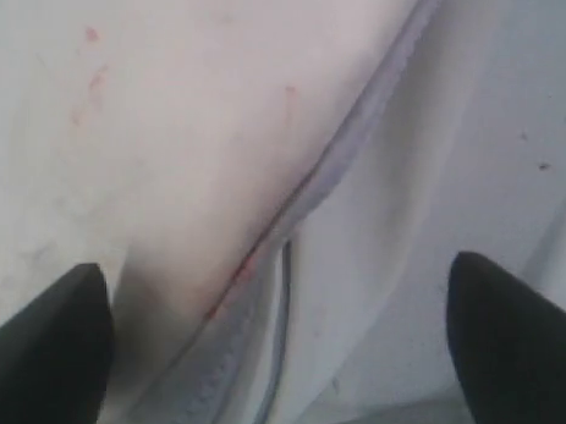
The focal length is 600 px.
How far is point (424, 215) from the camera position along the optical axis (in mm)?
194

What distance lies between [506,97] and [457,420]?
0.329ft

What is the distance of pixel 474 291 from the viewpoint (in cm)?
10.7

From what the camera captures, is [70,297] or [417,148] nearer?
[70,297]

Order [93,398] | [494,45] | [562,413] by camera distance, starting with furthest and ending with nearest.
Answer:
[494,45]
[93,398]
[562,413]

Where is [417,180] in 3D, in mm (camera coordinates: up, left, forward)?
(10, -43, 193)

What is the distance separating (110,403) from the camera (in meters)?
0.13

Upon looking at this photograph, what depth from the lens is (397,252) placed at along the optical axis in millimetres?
198

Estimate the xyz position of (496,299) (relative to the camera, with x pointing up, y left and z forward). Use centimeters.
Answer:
(-1.4, -3.4, 10.0)

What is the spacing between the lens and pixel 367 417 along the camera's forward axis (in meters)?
0.20

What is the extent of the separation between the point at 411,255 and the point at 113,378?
10.6 centimetres

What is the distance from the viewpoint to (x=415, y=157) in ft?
0.63

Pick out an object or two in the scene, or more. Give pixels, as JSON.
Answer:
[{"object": "grey zipper", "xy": [362, 137]}]

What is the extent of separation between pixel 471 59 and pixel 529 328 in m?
0.12

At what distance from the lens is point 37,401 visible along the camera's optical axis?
9.0cm

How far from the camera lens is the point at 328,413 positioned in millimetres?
211

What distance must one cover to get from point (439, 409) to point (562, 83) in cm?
10.6

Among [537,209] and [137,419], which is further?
[537,209]
